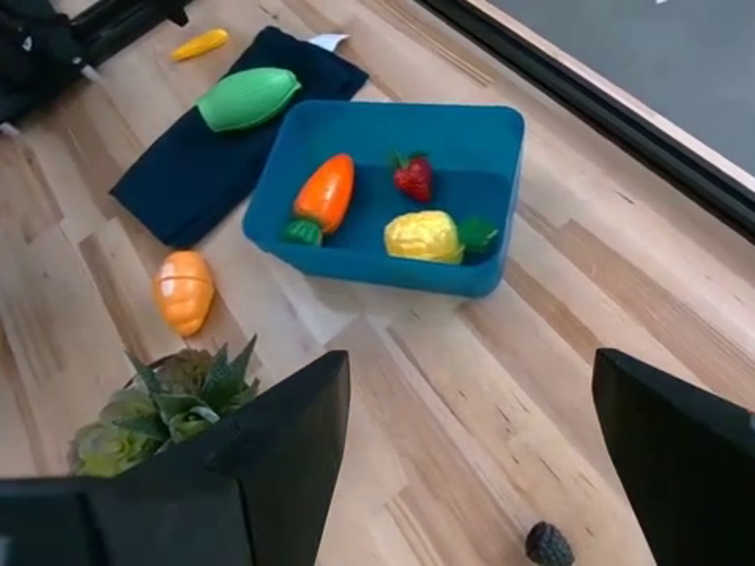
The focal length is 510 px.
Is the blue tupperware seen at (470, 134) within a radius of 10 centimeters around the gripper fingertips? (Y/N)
N
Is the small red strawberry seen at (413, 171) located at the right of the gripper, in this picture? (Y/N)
N
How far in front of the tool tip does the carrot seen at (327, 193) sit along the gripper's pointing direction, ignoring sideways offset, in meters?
approx. 0.301 meters
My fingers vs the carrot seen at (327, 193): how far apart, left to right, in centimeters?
9.0 centimeters to the left
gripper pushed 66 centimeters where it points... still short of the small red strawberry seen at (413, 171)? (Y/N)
N
